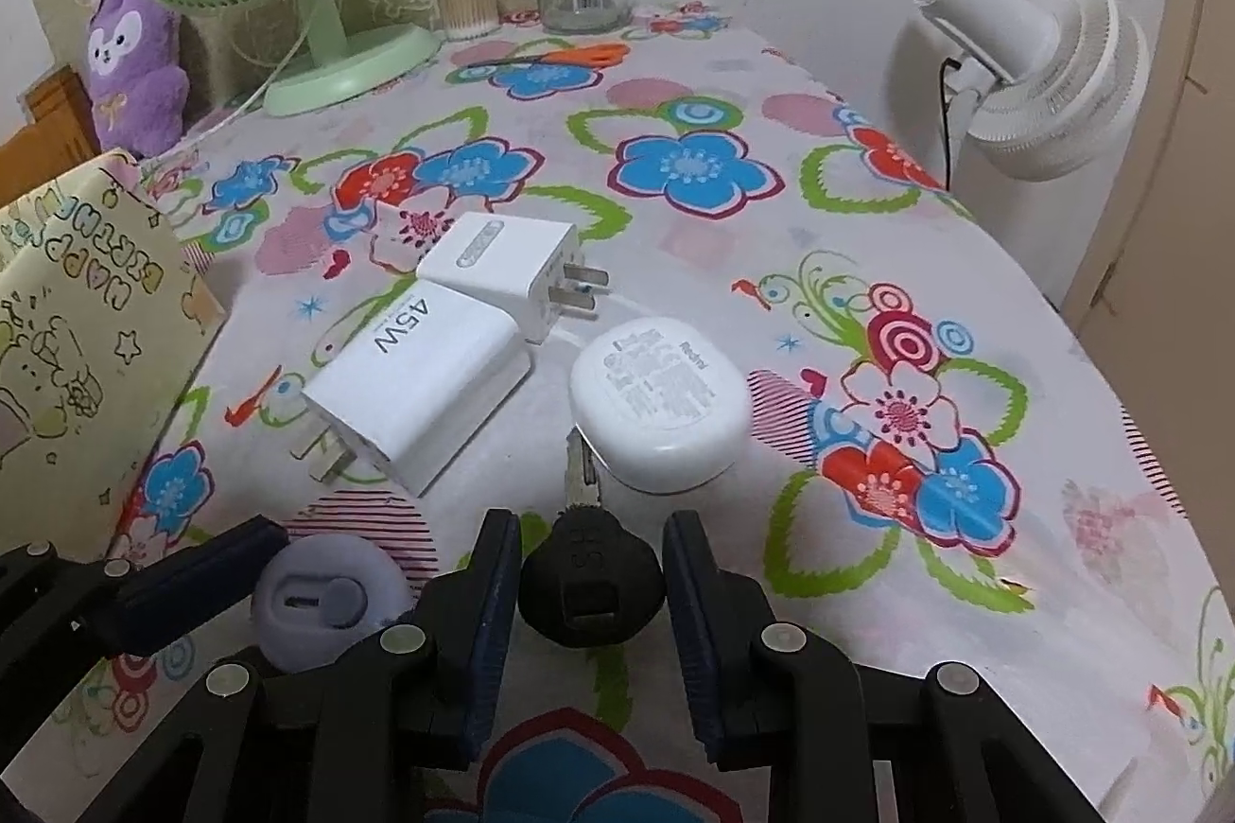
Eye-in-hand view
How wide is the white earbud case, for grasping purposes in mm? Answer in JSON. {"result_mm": 44}
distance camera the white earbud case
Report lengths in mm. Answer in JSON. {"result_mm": 150}
